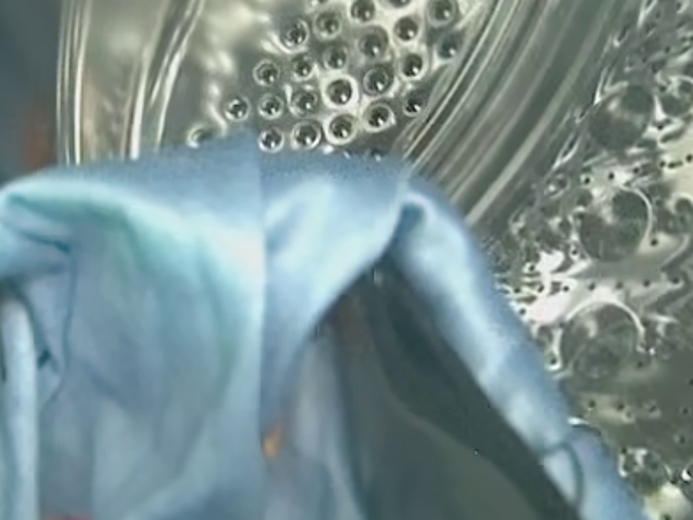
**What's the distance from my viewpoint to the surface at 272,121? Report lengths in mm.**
339 millimeters

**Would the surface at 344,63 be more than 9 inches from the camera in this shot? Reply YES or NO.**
YES

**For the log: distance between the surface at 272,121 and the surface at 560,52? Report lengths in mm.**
108 millimeters

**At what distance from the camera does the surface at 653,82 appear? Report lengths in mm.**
314 millimeters

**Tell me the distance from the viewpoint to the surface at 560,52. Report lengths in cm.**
34.0 centimeters

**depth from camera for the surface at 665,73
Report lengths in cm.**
31.2 centimeters

